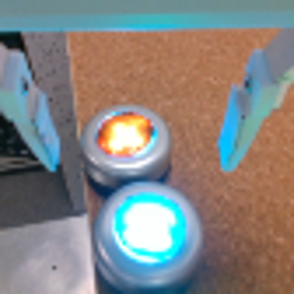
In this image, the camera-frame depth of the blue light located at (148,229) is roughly 216 mm.
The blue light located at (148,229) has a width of 42 mm.
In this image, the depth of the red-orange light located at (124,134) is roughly 262 mm.
